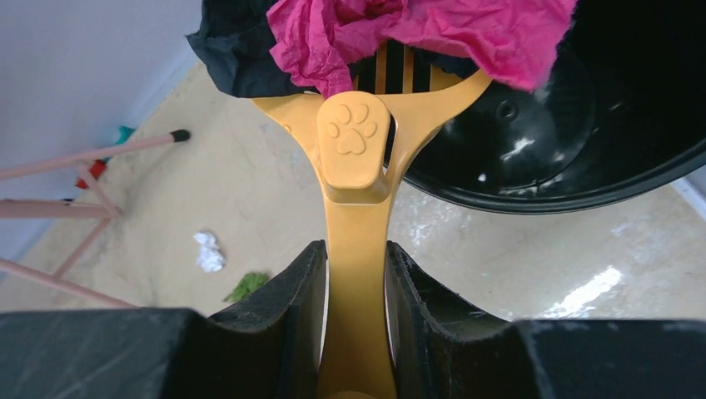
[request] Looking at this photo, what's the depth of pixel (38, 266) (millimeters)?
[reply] Its depth is about 722 millimeters.
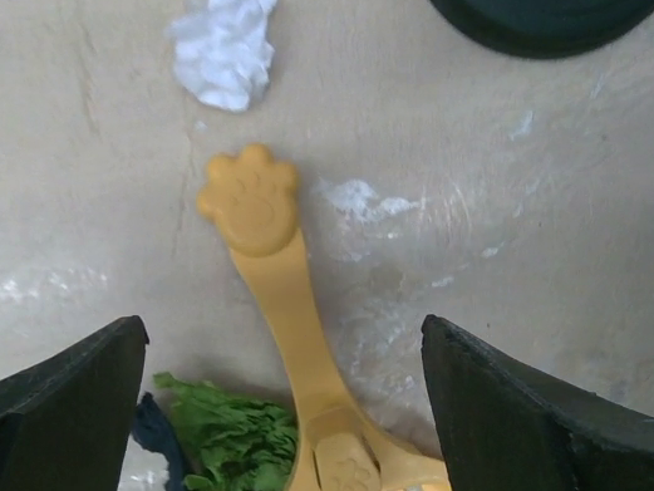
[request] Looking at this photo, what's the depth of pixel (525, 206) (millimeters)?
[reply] Its depth is about 226 millimeters.
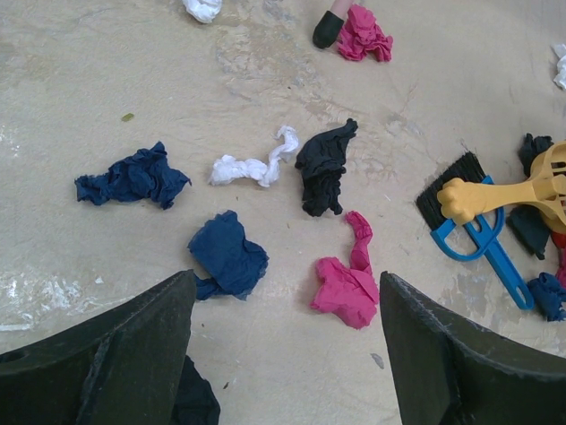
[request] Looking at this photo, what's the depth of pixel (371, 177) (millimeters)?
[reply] Its depth is about 318 millimeters.
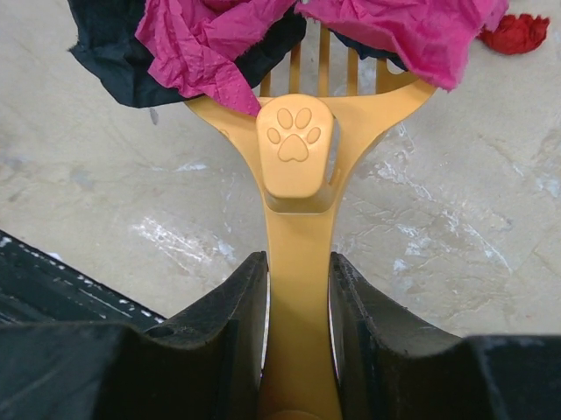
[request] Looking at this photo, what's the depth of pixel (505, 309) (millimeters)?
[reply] Its depth is about 275 millimeters.
